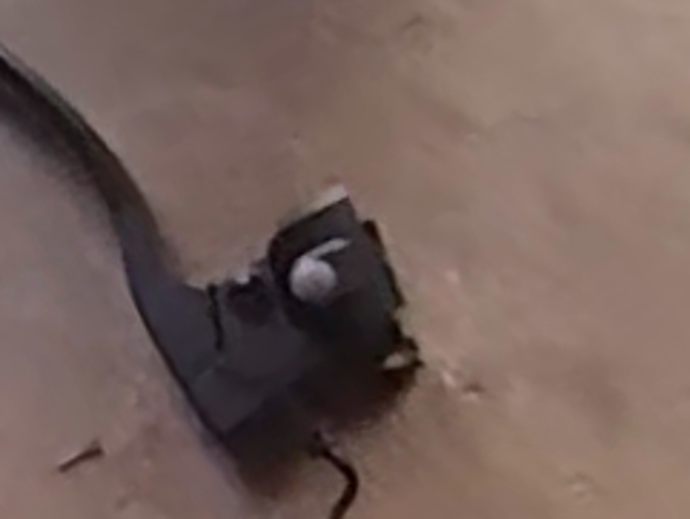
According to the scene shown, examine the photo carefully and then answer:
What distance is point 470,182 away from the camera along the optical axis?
55.9 centimetres

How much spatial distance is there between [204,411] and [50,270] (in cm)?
6.7

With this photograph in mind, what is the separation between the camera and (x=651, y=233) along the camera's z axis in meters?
0.56

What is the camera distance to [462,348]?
53.3 centimetres

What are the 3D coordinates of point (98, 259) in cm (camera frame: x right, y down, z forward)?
(-7.3, 0.0, 53.3)

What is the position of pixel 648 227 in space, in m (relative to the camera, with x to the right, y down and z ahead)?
(0.090, -0.009, 0.562)

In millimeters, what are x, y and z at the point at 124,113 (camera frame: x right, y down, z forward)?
(-68, -45, 554)

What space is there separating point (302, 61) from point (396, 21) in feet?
0.11

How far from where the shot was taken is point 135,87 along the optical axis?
557 mm

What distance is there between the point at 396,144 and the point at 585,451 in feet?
0.35

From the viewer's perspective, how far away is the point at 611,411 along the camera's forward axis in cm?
53.4

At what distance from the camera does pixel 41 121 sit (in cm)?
54.6

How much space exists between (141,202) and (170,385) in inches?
2.39

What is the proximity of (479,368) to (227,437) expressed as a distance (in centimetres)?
7.8

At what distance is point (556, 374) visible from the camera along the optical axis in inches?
21.12

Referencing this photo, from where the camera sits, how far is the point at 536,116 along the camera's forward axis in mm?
574

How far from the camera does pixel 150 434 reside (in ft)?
1.68
